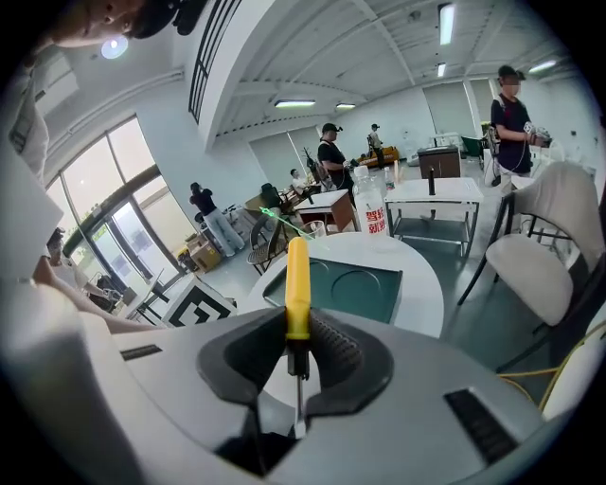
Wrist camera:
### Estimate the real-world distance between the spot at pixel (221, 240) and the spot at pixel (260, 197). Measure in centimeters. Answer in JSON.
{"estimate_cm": 175.7}

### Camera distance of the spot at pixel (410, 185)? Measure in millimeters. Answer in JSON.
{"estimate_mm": 1000}

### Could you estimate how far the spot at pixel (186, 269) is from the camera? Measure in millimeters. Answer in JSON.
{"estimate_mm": 3043}

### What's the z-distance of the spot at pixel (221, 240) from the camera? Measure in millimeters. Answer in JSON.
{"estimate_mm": 2705}

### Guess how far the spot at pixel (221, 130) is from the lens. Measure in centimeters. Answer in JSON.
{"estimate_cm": 277.4}

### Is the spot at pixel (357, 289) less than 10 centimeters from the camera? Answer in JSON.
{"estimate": false}

